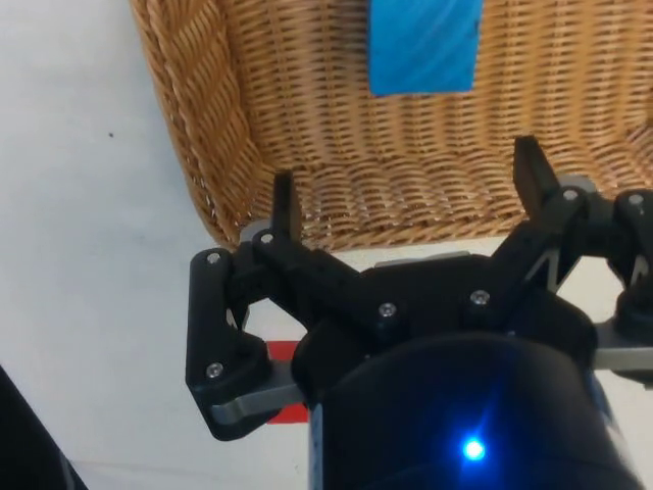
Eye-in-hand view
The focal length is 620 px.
- How far away does the spot at pixel <384, 233> sit from the point where this was shot in m?
- 0.362 meters
- please estimate depth for the spot at pixel <407, 173>
(Unit: m)
- 0.383 meters
- Depth estimate for the spot at pixel <1, 429>, please. (Unit: m)
- 0.599 meters
- How far does the camera sit from the spot at pixel <143, 371> in m?
- 0.548 meters
- Depth-wise, how much farther is the spot at pixel <38, 307> than the spot at pixel <359, 103> in m?
- 0.129 meters
- Please verify whether the lens is less than 0.8 meters from the spot at pixel <487, 227>. (Y/N)
- Y
- distance the spot at pixel <143, 371> and the spot at pixel <407, 173>
(Unit: m)
- 0.308 meters
- Straight-line distance, the spot at pixel <487, 227> to the spot at pixel <38, 307> in m?
- 0.353 meters
